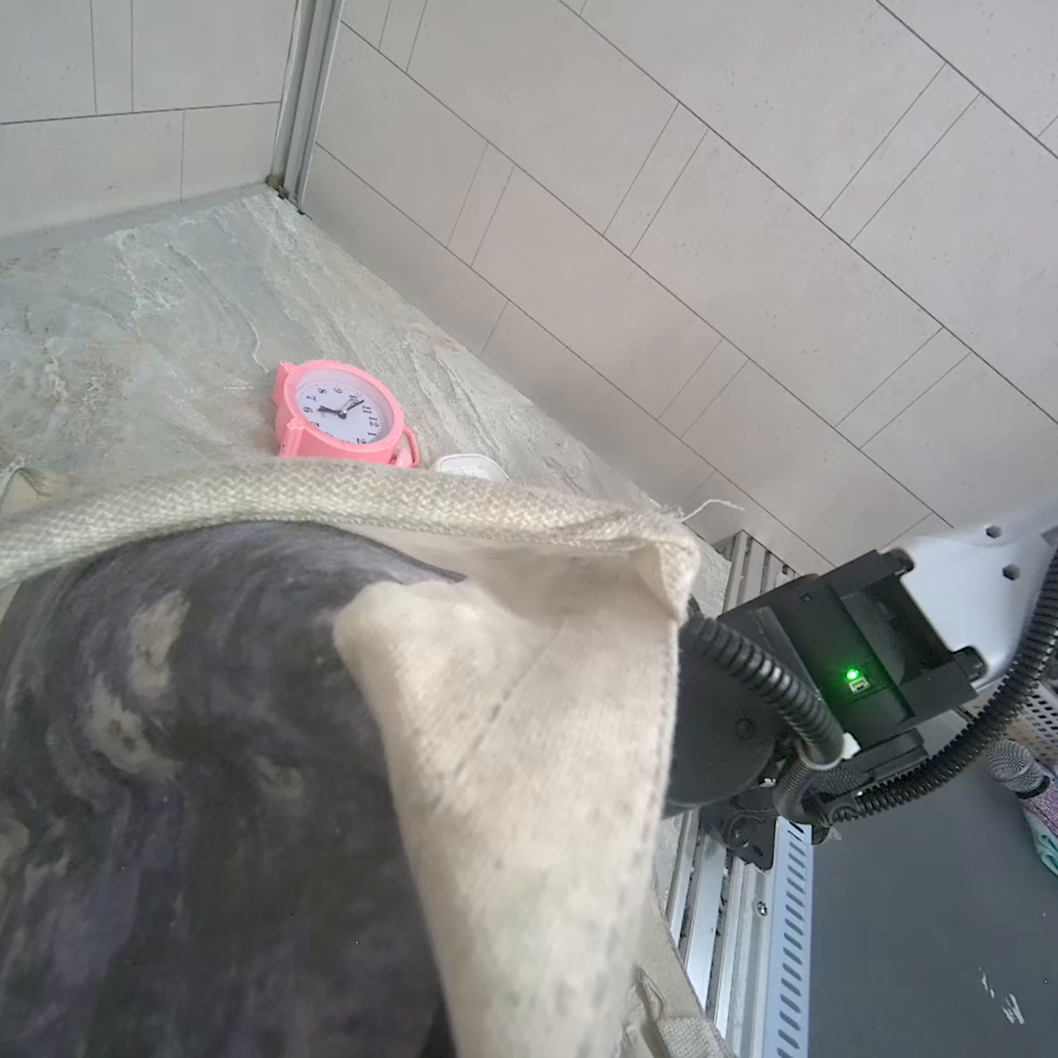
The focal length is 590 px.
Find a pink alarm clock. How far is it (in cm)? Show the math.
Pixel: (335, 406)
Edge pixels: (276, 405), (403, 417)
Size in pixels = √((403 − 276)² + (417 − 405)²) = 128 px
Actual size ≈ 10.7 cm
Depth = focal length × actual size / size in pixels = 590 × 10.7 / 128 = 49.3 cm
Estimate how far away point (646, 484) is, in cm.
77.8
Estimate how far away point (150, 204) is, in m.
0.587
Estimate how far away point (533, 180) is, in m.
0.639
